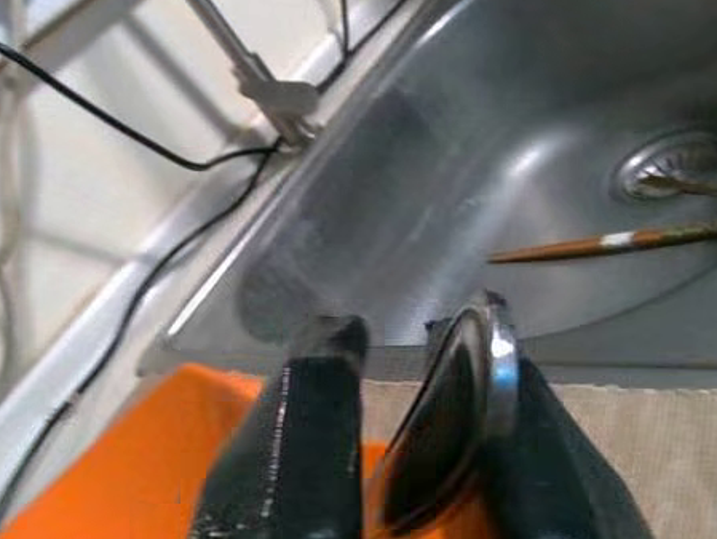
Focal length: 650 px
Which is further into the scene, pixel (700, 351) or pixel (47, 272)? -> Pixel (47, 272).
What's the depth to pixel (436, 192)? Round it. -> 0.62 m.
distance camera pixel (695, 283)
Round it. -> 0.22 m.
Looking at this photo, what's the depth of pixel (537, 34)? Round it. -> 0.62 m.
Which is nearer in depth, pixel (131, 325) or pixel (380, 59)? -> Pixel (131, 325).
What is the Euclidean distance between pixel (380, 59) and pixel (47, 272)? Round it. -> 0.36 m.
